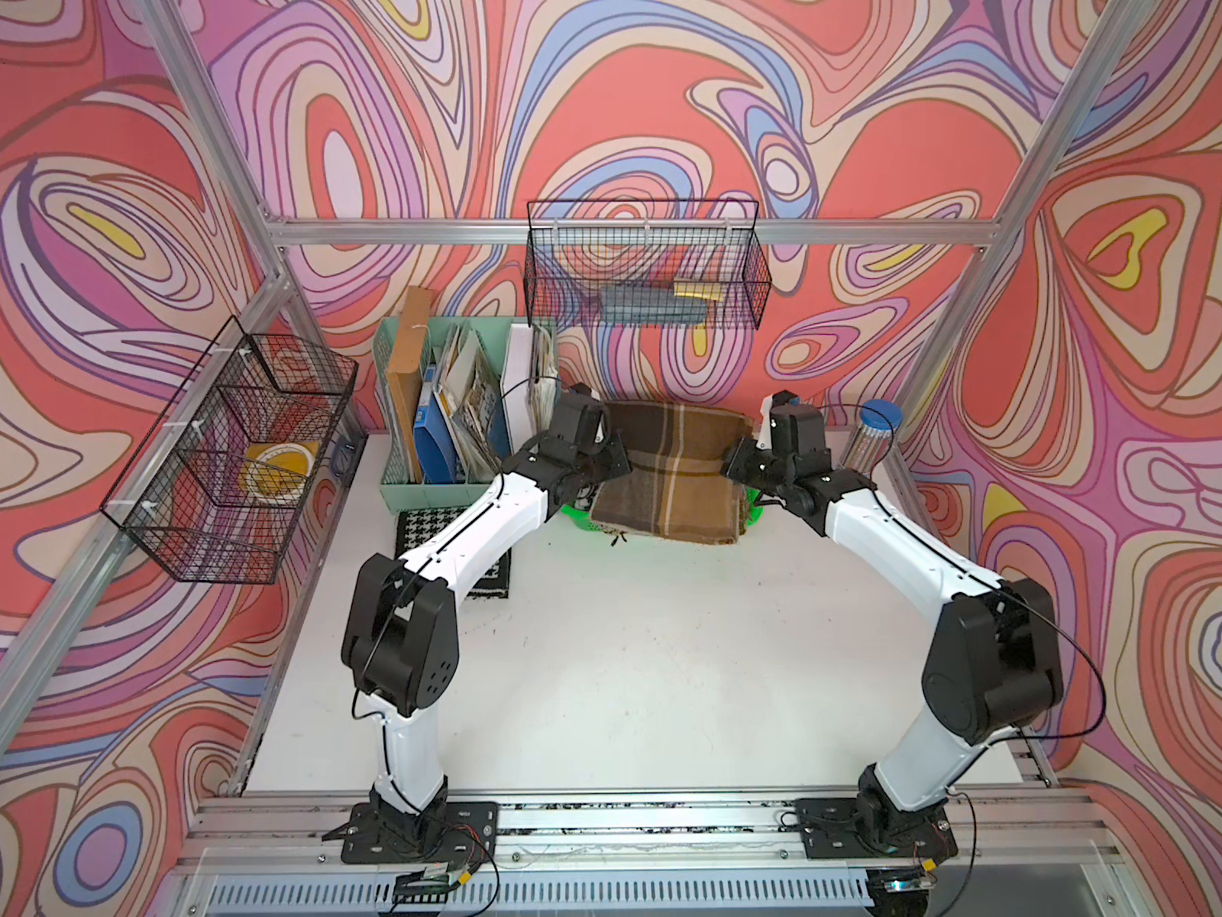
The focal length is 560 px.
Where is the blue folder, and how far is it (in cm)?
(438, 458), 98.0 cm
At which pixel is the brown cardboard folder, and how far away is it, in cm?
(405, 377), 84.7 cm
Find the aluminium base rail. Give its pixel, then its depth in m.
(658, 852), 0.740 m
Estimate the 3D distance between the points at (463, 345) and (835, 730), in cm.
87.9
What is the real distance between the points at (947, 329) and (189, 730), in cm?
138.7
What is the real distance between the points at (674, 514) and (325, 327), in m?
0.739
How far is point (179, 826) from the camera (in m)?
0.742
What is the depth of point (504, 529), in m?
0.581
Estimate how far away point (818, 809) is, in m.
0.760
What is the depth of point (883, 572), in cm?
57.6
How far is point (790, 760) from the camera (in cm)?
81.3
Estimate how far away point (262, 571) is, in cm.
68.4
